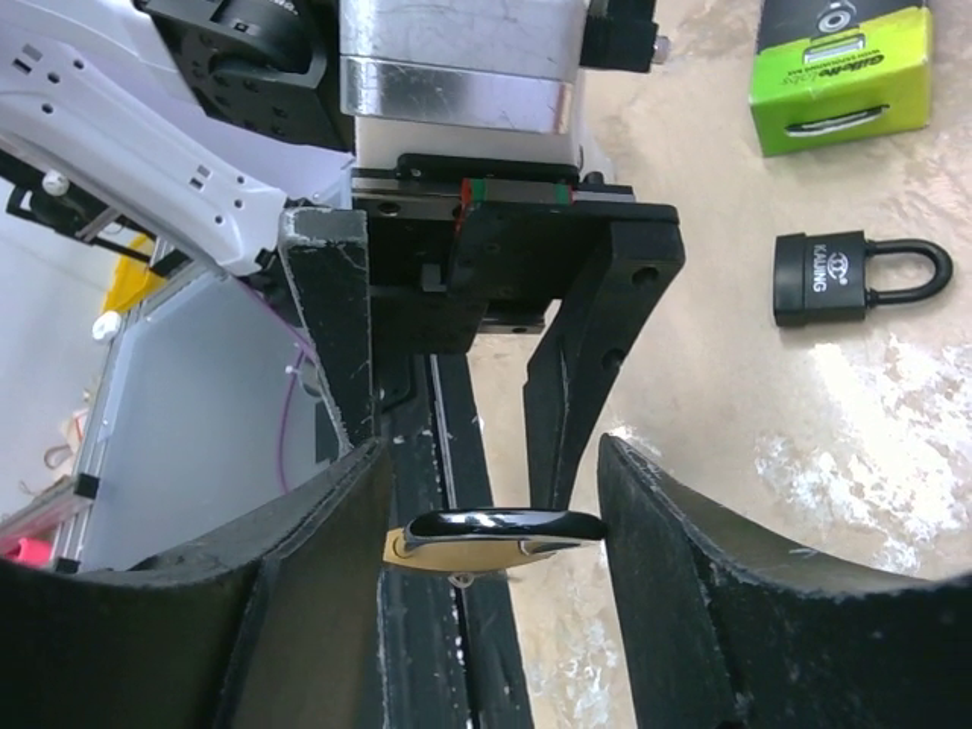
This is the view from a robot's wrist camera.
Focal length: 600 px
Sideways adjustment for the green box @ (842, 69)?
right by 21.3 centimetres
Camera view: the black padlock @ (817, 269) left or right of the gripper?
right
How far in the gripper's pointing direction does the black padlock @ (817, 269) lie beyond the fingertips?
18.4 centimetres
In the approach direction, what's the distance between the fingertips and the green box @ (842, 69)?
29.5 centimetres
